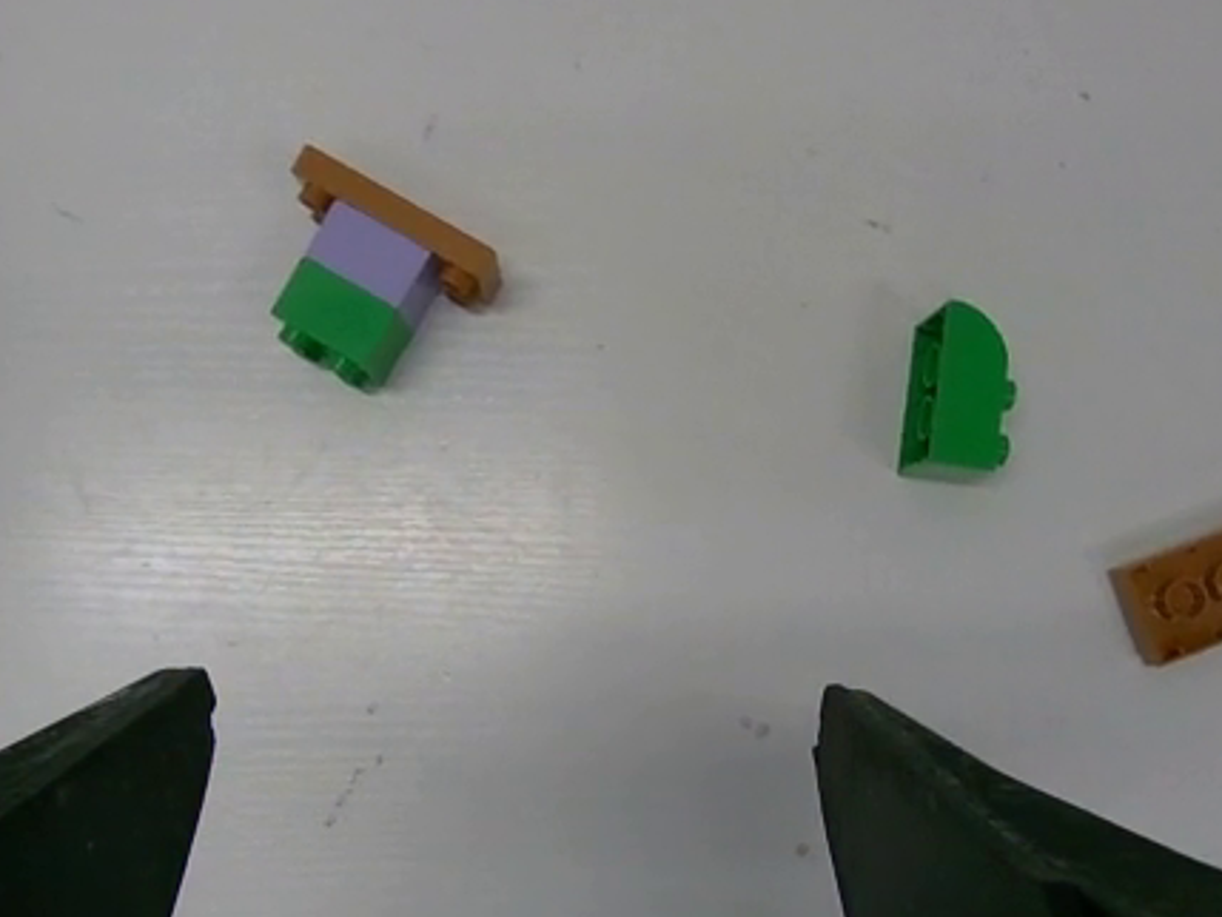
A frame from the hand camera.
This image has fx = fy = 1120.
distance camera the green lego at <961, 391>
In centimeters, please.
31.5 centimeters.
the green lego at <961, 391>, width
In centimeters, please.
3.2 centimeters, roughly.
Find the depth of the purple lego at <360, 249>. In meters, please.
Maybe 0.317 meters.
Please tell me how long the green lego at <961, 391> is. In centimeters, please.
4.8 centimeters or so.
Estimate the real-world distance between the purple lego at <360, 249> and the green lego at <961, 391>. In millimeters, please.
It's about 175 millimeters.
